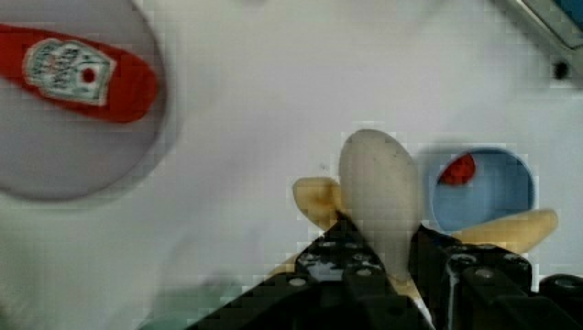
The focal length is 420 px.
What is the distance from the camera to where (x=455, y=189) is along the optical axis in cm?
44.6

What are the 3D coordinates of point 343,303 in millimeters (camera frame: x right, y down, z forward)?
(11, 35, 104)

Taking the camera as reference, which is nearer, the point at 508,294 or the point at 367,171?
the point at 508,294

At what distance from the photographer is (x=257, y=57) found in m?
0.453

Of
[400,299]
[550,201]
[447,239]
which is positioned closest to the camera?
[400,299]

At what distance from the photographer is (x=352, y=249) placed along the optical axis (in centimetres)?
13.5

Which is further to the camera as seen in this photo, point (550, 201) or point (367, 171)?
point (550, 201)

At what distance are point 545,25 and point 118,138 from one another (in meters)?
0.450

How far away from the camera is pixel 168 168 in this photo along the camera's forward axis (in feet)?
1.488

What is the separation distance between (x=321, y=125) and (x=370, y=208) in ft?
0.901

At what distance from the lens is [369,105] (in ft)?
1.464

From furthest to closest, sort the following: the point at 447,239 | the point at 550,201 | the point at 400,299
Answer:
the point at 550,201 → the point at 447,239 → the point at 400,299

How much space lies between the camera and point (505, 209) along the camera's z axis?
441mm

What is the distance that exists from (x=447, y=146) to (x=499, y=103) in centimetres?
6.9

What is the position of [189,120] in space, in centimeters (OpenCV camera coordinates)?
(-11.5, -4.3, 45.3)

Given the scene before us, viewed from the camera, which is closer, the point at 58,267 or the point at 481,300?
the point at 481,300

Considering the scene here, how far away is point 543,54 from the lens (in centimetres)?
43.8

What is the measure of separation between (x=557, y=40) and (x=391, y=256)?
38.4 cm

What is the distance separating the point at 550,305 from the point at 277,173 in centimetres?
36.9

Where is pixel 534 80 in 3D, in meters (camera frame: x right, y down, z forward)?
(0.244, -0.083, 0.437)

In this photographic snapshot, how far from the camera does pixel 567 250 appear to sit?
0.433m

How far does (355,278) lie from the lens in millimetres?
109

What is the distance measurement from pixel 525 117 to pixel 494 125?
3.3 centimetres
